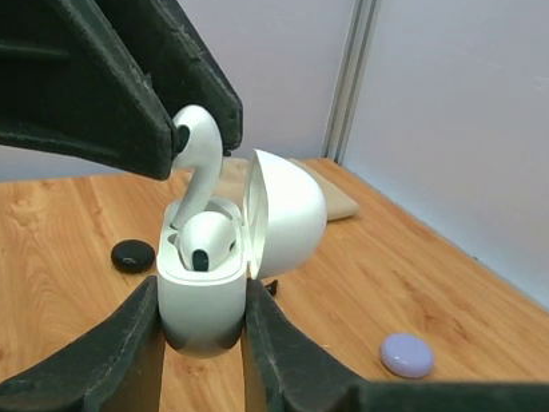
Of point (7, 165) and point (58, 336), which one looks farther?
point (7, 165)

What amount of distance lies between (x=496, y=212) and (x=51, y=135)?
694 mm

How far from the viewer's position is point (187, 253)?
0.117 metres

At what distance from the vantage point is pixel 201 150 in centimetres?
11.9

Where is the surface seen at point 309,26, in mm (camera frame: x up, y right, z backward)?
(292, 55, -862)

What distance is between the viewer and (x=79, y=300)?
20.02 inches

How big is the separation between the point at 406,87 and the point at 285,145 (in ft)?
0.755

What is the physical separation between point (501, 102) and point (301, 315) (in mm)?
394

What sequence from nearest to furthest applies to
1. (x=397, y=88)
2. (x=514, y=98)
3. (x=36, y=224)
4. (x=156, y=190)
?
(x=36, y=224) < (x=514, y=98) < (x=156, y=190) < (x=397, y=88)

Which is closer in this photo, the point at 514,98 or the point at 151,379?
the point at 151,379

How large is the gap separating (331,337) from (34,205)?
0.417 m

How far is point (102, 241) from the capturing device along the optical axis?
607 mm

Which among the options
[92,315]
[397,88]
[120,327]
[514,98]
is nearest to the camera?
[120,327]

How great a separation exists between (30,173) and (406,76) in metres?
0.595

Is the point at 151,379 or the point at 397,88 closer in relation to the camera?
the point at 151,379

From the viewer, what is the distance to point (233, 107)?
0.413 feet

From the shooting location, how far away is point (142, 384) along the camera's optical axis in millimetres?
96

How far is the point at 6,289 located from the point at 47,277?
43 mm

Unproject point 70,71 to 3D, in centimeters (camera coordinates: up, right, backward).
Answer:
(3.1, -4.7, -11.7)

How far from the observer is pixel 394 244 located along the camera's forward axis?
726mm

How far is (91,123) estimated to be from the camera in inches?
4.70

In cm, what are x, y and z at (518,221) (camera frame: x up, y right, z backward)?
(-2.0, 31.4, -69.8)

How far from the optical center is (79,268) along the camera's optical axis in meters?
0.554
